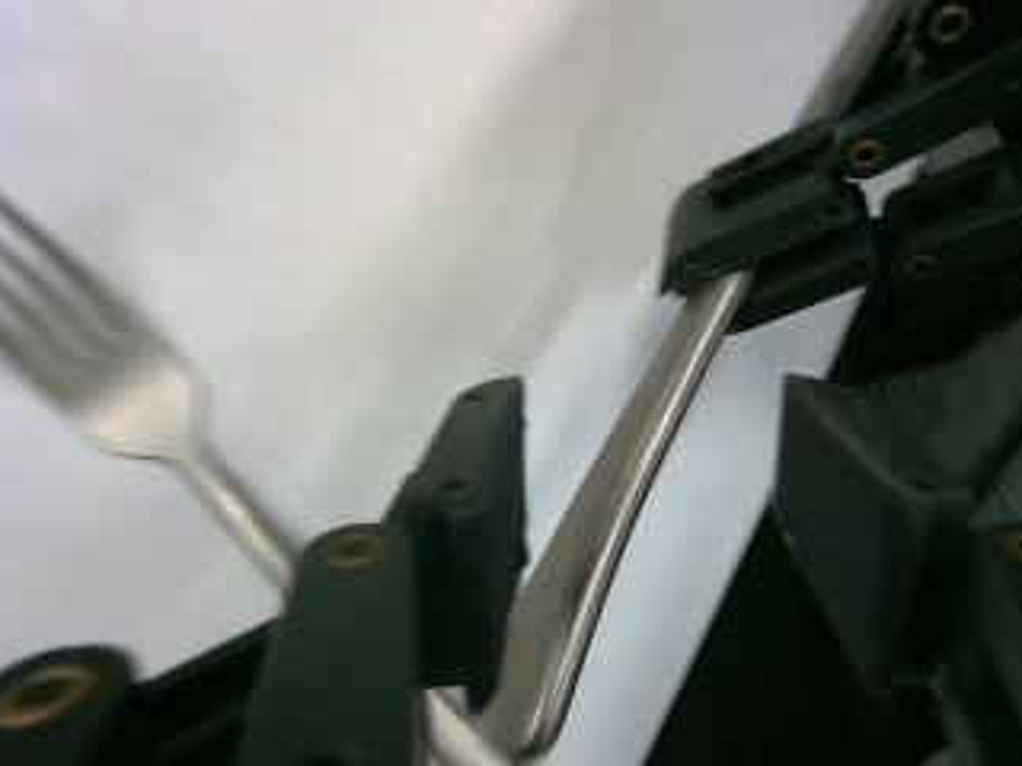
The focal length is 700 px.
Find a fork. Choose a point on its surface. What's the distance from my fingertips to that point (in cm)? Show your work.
Where the fingertips would meet: pixel (656, 429), depth ≈ 11.4 cm
Fork: pixel (62, 339), depth ≈ 14.2 cm
Forward = object depth - fingertip depth = 14.2 - 11.4 = 2.8 cm
Right of the fingertips ≈ -12.0 cm
Down from the fingertips ≈ -1.7 cm
Straight-line distance = sqrt(forward^2 + right^2 + down^2) = sqrt(2.8^2 + (-12.0)^2 + (-1.7)^2) = 12.4 cm
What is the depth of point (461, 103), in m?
0.178
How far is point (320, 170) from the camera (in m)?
0.165
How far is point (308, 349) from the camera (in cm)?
15.9
